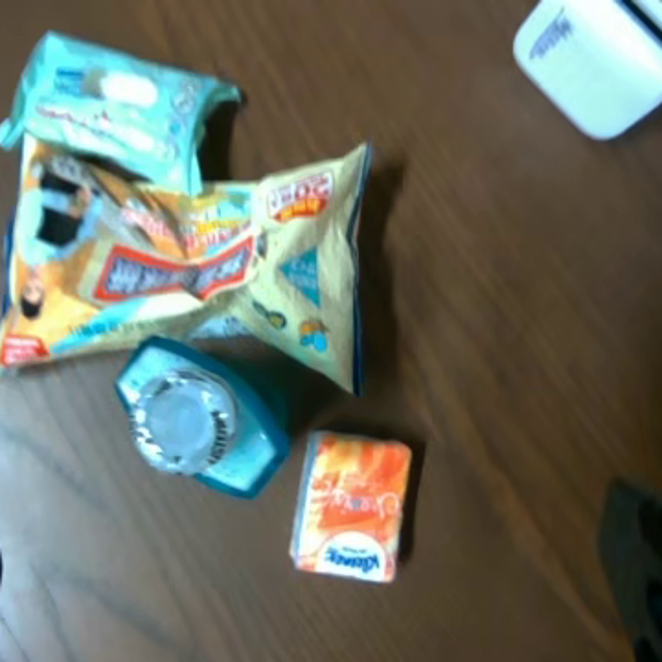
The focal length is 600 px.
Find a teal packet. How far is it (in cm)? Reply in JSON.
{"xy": [111, 111], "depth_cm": 33.1}
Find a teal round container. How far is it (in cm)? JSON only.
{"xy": [194, 422], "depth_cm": 17.7}
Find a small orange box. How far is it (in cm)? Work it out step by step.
Position in the image: (352, 506)
Edges: (346, 578), (365, 436)
Apparent span = sqrt((365 - 346)^2 + (578 - 436)^2) = 143 px
Actual span: about 7.4 cm
Distance from the camera = focal length * actual span / apparent span = 600 * 7.4 / 143 = 31.0 cm
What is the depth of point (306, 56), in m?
0.37
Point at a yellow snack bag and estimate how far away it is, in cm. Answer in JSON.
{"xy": [186, 258], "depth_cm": 32.6}
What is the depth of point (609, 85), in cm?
32.7
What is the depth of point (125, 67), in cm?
34.1
